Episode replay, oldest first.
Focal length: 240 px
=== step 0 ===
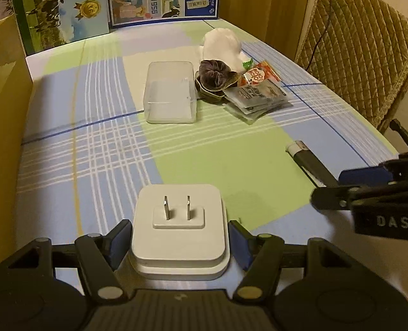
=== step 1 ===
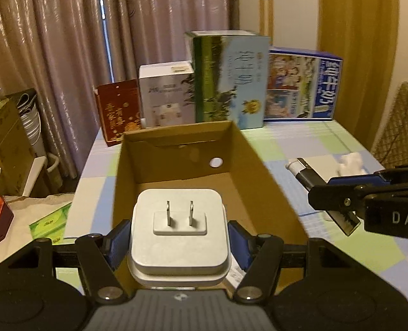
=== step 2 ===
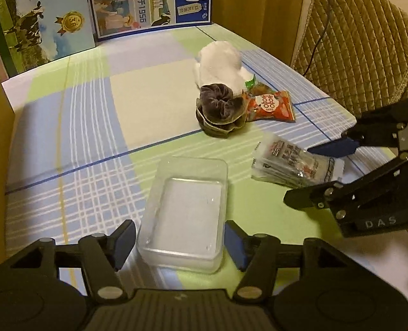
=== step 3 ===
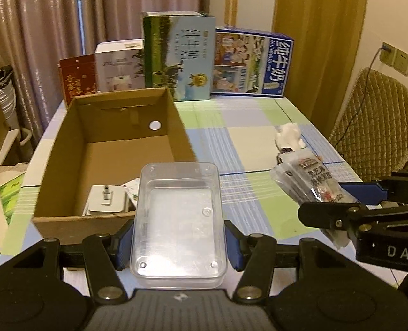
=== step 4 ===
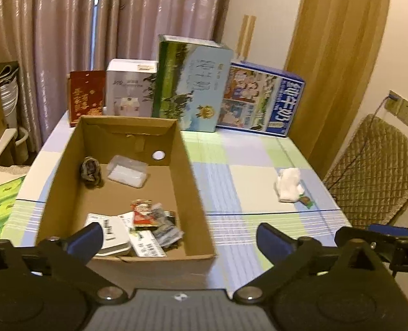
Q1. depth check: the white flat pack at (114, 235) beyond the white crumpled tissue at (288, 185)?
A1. no

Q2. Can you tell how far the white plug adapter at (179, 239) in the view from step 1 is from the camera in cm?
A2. 12.6

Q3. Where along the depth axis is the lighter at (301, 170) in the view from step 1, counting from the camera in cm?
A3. 18.7

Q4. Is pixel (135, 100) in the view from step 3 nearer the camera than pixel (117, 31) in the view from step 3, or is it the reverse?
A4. pixel (135, 100) in the view from step 3

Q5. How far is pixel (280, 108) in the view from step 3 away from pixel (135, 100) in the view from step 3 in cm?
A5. 49.0

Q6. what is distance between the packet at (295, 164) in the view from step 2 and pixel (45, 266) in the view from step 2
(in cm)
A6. 19.9

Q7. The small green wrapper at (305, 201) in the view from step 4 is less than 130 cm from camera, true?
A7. yes

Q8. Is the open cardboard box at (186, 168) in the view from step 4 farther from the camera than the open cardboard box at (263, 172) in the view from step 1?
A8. yes

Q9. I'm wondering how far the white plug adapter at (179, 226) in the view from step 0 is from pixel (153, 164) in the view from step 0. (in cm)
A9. 9.5

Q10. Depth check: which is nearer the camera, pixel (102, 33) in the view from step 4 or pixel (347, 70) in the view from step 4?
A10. pixel (347, 70) in the view from step 4

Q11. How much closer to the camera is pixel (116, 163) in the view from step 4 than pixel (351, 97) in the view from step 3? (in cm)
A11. 41.1

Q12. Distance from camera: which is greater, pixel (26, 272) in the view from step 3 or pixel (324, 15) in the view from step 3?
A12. pixel (324, 15) in the view from step 3

